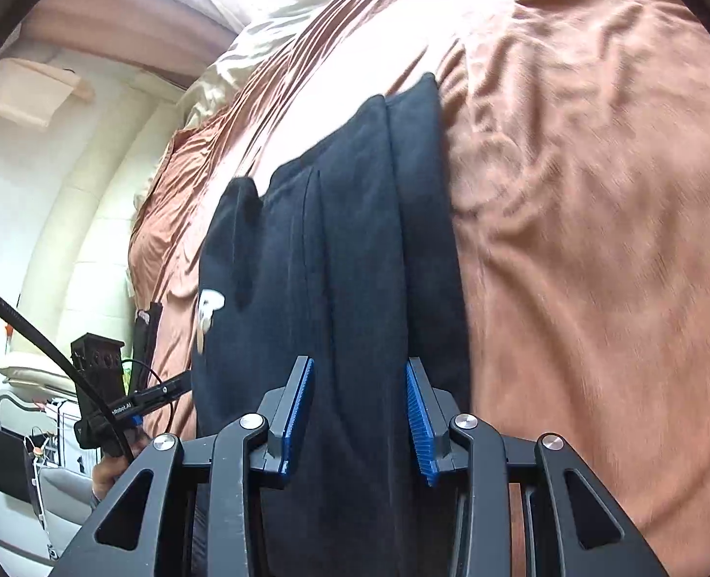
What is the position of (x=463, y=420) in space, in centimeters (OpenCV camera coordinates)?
(3.1, 3.9, 8.1)

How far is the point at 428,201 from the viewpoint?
0.514 ft

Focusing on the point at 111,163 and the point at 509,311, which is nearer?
the point at 509,311

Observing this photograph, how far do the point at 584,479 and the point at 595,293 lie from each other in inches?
2.95

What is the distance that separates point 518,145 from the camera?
0.450 feet

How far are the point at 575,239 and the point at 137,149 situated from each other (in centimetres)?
175.2

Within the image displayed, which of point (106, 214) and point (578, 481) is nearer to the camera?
point (578, 481)

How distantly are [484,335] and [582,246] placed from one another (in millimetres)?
61

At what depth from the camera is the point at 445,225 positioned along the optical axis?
0.15 m

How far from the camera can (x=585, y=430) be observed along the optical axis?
0.274ft

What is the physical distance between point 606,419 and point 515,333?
0.06m

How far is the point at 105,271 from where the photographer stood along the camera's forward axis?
3.046ft

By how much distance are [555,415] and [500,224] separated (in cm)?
9.1

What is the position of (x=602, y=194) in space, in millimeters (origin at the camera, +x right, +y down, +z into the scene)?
(109, -42, 100)

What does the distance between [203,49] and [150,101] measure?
518 mm

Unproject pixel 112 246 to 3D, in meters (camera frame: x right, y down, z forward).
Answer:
(-0.993, -0.172, 0.979)

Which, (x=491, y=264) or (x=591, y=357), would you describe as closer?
(x=591, y=357)

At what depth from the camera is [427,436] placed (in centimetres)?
7.9

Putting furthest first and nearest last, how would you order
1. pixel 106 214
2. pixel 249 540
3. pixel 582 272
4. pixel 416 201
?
1. pixel 106 214
2. pixel 416 201
3. pixel 582 272
4. pixel 249 540

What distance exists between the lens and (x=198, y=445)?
7.3 centimetres

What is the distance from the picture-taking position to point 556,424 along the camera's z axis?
9.4 cm

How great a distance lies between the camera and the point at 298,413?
0.09 m

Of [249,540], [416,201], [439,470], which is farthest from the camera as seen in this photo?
[416,201]
